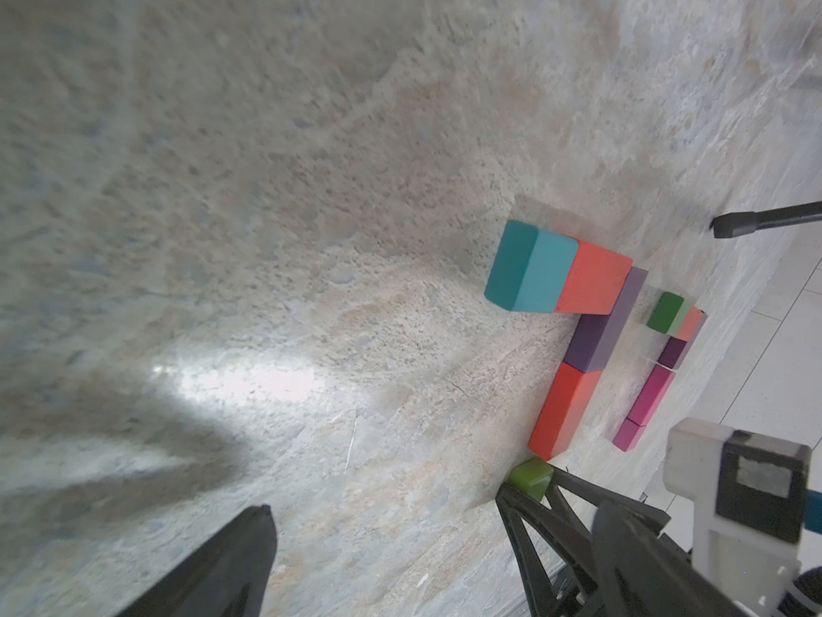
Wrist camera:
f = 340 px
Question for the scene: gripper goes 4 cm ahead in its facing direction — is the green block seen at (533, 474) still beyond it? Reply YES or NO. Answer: YES.
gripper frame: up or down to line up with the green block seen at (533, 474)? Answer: down
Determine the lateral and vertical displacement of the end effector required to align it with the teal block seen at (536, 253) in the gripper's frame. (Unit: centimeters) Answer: right by 3.6, up by 5.3
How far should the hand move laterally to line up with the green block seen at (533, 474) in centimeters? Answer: right by 6.3
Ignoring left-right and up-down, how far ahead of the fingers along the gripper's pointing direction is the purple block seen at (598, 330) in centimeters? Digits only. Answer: 10.5
